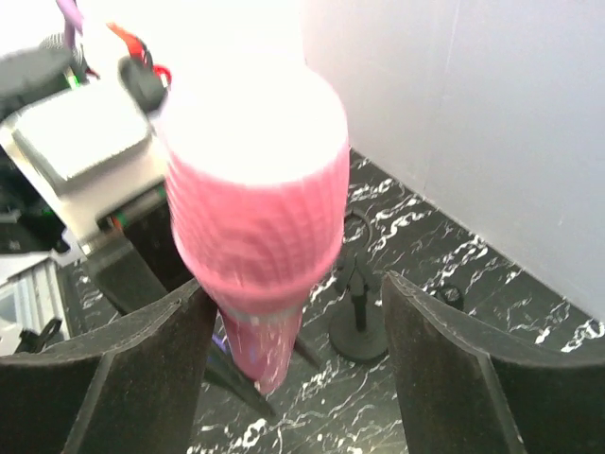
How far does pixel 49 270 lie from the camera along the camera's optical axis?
828 mm

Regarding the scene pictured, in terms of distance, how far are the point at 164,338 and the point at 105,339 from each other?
0.60 inches

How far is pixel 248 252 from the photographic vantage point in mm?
83

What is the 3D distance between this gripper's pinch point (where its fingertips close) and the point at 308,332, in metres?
0.507

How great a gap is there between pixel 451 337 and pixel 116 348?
7.1 cm

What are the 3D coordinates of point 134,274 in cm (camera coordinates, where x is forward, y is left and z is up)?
(16.9, 7.7, -2.0)

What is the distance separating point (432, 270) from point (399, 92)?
1.111 ft

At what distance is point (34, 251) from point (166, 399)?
187mm

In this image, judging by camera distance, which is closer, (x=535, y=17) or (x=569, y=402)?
(x=569, y=402)

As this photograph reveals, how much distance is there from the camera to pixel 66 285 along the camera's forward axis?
79.2 centimetres

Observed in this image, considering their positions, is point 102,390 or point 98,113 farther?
point 98,113

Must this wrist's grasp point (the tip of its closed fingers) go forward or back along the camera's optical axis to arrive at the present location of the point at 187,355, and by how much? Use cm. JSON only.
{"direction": "back", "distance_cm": 3.9}

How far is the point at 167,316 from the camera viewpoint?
9.6 centimetres

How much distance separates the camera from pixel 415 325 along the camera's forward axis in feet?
0.343

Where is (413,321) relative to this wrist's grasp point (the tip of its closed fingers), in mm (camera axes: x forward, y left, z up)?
(-43, -33, -6)

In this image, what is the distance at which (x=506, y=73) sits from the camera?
0.505m

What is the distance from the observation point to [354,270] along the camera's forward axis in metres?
0.421

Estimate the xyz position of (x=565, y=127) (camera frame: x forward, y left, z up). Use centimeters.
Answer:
(47.3, -34.0, 13.4)

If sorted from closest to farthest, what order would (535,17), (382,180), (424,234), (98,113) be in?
(98,113) → (535,17) → (424,234) → (382,180)

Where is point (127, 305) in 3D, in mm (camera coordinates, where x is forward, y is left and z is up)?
(171, 81, -35)

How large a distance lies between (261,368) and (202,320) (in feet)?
0.190

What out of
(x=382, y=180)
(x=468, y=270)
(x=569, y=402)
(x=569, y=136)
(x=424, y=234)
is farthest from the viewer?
(x=382, y=180)

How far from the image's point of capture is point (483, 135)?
587 millimetres

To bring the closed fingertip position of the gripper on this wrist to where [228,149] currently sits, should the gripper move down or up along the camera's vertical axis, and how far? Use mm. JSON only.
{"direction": "up", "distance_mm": 35}

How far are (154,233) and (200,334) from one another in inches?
3.17

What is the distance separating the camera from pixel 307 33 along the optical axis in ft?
2.789

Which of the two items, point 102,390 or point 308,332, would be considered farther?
point 308,332
